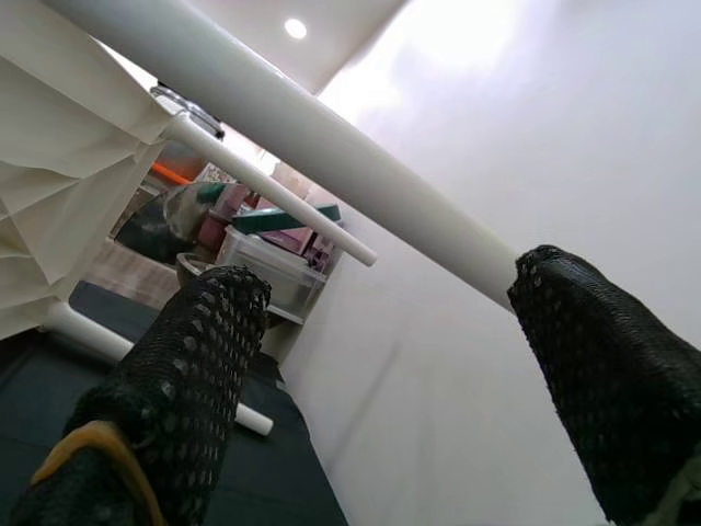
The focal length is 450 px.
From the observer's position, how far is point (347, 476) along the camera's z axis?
0.66 meters

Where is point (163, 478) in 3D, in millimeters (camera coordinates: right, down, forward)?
(-26, 30, 61)

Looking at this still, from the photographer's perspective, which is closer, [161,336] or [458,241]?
[161,336]

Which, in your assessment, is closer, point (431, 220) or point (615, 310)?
point (615, 310)

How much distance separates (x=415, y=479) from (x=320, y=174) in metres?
0.44

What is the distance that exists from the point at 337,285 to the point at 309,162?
77.8 cm

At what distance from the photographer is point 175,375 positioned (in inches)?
2.45

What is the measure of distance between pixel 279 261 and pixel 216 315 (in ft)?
3.38

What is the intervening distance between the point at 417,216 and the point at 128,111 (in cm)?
34.0

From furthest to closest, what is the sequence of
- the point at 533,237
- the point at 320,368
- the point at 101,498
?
the point at 320,368 → the point at 533,237 → the point at 101,498

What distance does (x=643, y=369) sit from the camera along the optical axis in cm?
6.0

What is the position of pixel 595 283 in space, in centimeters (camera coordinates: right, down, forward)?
(4.2, 0.4, 7.7)

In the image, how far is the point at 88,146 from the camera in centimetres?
42.4

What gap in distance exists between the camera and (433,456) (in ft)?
1.78

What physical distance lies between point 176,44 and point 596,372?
238 millimetres

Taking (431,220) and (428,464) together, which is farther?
(428,464)

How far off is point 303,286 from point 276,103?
0.89 meters

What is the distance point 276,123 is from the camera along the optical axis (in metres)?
0.25

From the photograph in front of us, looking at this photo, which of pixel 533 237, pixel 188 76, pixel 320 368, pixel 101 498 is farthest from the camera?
pixel 320 368

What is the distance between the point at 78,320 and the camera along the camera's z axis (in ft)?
1.91

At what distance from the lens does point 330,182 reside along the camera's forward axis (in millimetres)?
273

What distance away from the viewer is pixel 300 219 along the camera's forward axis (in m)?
0.67

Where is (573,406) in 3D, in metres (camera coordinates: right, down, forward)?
(0.037, 0.025, 0.075)
